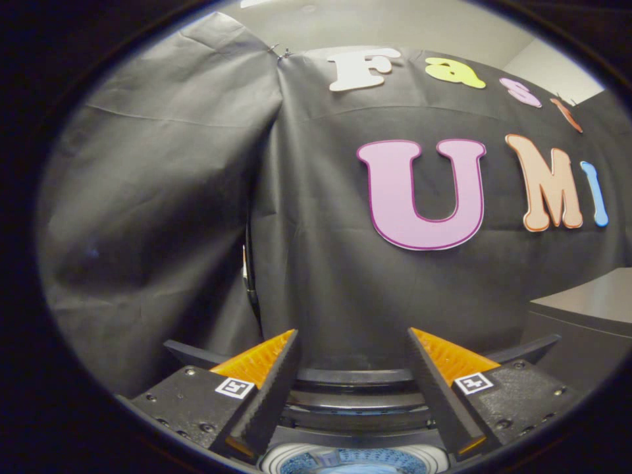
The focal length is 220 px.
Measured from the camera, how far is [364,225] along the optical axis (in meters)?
0.494

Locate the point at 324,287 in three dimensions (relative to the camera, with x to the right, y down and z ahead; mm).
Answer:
(19, 138, 506)

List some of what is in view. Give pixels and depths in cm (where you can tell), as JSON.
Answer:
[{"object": "grey table", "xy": [602, 299]}, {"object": "washing machine", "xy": [351, 457]}, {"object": "black cloth wall", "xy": [338, 276], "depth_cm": 50.2}]

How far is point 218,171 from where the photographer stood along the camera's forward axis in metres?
0.378

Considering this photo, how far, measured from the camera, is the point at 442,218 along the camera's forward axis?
42.7 cm

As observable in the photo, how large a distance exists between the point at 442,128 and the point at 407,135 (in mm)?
97

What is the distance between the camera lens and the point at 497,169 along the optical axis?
36.0cm

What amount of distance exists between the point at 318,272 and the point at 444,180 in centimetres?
39.2

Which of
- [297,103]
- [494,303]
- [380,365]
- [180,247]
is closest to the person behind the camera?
[180,247]

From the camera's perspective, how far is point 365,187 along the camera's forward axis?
0.495m

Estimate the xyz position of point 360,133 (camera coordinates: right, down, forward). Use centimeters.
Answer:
(10.1, -30.9, 48.9)

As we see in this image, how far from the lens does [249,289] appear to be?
0.466 metres

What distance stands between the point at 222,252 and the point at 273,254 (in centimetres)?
10.9

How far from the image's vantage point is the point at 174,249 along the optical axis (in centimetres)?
31.4

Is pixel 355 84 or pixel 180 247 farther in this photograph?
pixel 355 84

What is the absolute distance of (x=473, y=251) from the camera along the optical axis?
399 mm

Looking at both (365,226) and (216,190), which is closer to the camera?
(216,190)
